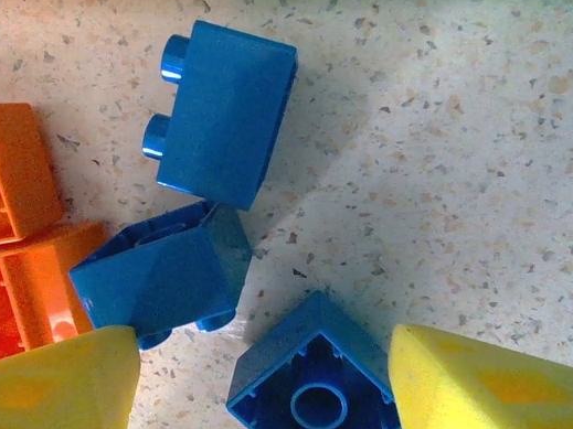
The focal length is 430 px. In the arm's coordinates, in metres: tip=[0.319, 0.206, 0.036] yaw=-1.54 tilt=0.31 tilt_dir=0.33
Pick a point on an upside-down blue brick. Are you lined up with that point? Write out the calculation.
Upside-down blue brick: pixel (316, 387)
Where the gripper would land: (271, 296)
Offset right in the image ≈ 0.012 m
Offset up in the image ≈ -0.018 m
Image right, in the arm's axes = (cos(yaw), sin(yaw)) = (cos(-1.54), sin(-1.54)) = (0.031, -1.000)
Image up, in the arm's axes = (-sin(yaw), cos(yaw)) = (1.000, 0.031)
Move = offset right × image right + offset up × image up = 0.012 × (0.031, -1.000) + (-0.018) × (1.000, 0.031) = (-0.018, -0.013) m
Goal = tip + move = (0.319, 0.206) + (-0.018, -0.013) = (0.301, 0.193) m
Distance to move = √((-0.018)² + (-0.013)²) = 0.022 m
Lined up (within 0.02 m)? 0.022 ≥ 0.02, so no
